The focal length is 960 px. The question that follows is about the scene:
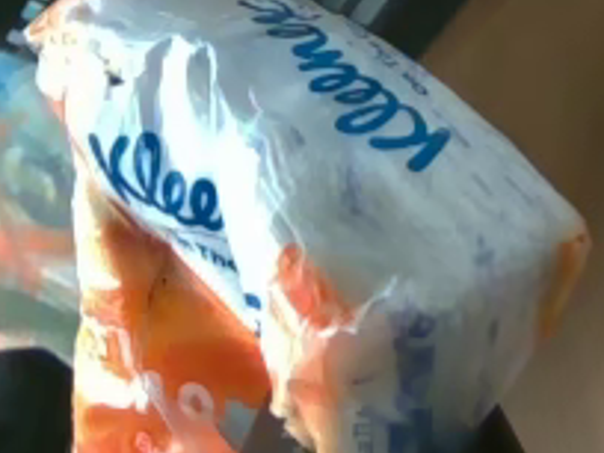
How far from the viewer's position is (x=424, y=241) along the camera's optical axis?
0.070m

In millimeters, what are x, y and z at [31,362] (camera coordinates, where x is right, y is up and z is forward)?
(-154, -76, 573)

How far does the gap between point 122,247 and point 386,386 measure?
0.137 feet

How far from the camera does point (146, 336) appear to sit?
10.4cm

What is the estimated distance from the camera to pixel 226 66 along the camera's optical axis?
0.269ft

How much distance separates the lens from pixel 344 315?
6.7 centimetres

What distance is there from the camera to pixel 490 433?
0.265ft

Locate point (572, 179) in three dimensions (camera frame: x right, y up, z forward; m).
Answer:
(0.116, 0.021, 0.407)

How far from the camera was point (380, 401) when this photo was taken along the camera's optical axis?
0.067 metres

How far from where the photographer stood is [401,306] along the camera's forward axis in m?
0.067

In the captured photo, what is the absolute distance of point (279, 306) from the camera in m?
0.071

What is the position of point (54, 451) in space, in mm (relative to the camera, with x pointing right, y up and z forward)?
(-134, -121, 552)

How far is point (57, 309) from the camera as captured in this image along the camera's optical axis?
1.306 meters
